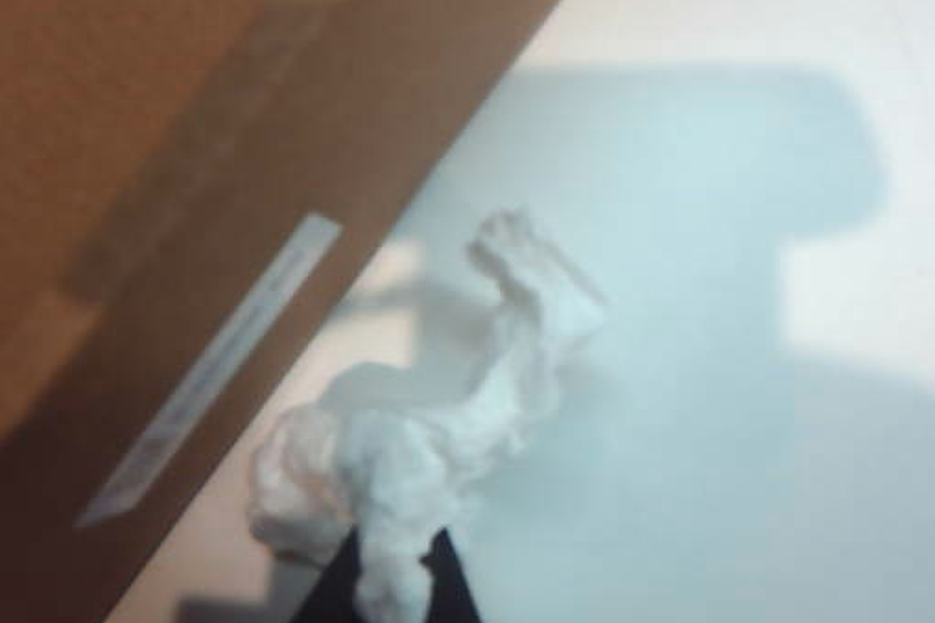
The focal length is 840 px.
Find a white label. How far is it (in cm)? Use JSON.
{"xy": [316, 233], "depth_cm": 10.0}
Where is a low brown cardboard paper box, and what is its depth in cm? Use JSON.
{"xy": [194, 21], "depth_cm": 13.7}
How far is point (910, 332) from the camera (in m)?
0.116
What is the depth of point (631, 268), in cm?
12.3
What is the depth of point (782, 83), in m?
0.123
